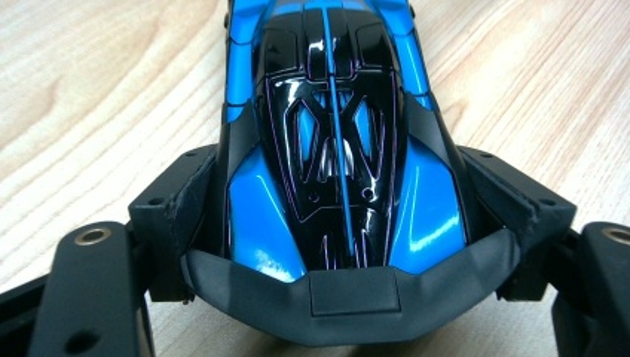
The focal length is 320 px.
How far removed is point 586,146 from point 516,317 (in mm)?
70

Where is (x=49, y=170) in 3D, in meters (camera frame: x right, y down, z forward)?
(-0.097, -0.003, 0.117)

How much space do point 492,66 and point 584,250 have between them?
0.318 ft

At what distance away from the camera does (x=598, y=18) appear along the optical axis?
0.472 feet

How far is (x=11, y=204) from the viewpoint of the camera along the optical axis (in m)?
0.112

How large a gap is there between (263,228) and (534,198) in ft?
0.197

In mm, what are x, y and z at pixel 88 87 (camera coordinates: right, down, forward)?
(-94, -38, 133)

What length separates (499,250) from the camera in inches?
2.64

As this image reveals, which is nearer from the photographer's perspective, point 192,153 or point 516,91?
point 192,153

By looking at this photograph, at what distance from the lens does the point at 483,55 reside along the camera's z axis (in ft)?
0.448

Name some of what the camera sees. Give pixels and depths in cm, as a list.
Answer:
- car (335, 149): 7.9 cm

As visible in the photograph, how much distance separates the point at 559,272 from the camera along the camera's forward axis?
6.8 cm

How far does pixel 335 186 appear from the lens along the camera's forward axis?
77 millimetres

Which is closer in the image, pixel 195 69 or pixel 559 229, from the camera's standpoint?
pixel 559 229

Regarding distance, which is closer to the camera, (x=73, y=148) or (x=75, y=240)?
(x=75, y=240)

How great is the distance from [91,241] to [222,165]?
3.3cm

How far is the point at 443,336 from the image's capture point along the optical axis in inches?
3.61

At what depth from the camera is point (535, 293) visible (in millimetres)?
74
